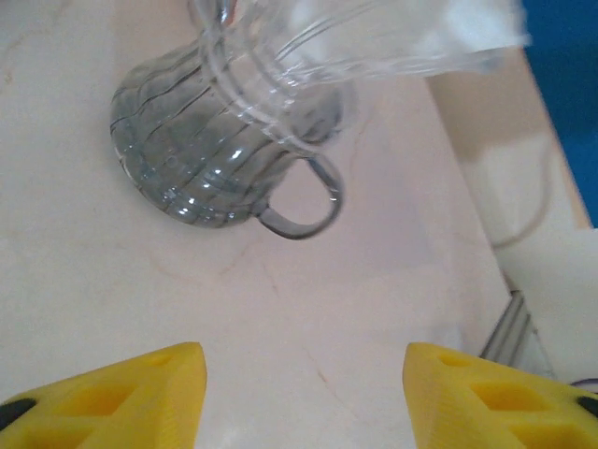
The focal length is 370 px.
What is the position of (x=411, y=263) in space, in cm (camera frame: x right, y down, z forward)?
(12.1, 4.2, 39.6)

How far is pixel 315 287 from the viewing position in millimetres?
286

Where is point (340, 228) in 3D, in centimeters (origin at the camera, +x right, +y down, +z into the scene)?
(3.6, 0.4, 32.7)

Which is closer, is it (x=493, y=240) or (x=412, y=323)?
(x=412, y=323)

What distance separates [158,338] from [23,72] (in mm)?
152

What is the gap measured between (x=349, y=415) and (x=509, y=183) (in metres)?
0.485

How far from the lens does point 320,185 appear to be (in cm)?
32.6

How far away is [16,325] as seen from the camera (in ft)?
0.510

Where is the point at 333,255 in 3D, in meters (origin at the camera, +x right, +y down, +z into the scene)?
(0.028, 0.027, 0.310)

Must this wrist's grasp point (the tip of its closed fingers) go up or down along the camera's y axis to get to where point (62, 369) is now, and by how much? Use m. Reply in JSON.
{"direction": "down", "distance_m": 0.030}

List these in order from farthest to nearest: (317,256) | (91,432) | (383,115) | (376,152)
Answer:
1. (383,115)
2. (376,152)
3. (317,256)
4. (91,432)

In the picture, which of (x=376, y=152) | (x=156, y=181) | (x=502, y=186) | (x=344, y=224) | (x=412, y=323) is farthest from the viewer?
(x=502, y=186)

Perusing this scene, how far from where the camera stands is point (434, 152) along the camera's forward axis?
0.526 meters

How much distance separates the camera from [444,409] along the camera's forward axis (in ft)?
0.226

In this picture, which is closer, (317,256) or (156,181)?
(156,181)

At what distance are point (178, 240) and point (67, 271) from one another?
60 mm

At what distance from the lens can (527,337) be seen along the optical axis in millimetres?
588

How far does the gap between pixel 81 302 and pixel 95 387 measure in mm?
123

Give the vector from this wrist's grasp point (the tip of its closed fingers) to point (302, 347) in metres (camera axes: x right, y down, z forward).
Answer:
(0.000, 0.053, 0.167)

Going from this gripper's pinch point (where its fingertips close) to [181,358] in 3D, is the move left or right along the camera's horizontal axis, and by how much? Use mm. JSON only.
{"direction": "left", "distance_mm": 27}

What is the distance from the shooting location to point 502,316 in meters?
0.537

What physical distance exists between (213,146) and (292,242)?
0.126 metres

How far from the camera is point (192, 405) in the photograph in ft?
0.278

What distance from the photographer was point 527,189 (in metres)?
0.578

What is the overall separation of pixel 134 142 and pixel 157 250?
0.060 meters

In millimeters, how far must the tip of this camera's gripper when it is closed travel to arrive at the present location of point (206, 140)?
117

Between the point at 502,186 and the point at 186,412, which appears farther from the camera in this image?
the point at 502,186
